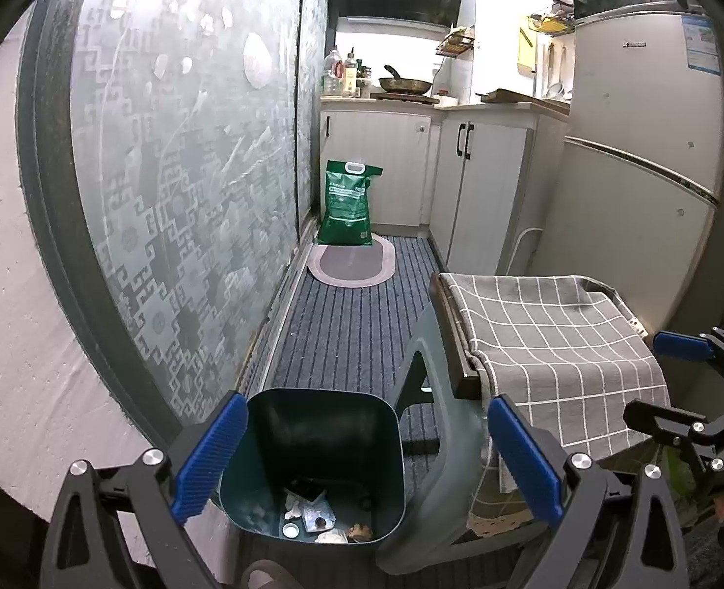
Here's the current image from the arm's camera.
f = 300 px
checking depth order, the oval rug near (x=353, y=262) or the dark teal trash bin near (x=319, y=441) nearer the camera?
the dark teal trash bin
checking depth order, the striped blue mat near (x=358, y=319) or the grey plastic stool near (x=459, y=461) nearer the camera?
the grey plastic stool
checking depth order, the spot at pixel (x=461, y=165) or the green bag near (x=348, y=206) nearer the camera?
the spot at pixel (x=461, y=165)
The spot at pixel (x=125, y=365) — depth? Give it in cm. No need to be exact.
about 24 cm
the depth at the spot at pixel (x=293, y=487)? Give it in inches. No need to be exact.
about 19 in
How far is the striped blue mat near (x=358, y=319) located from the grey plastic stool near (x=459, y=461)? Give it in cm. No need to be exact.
about 80 cm
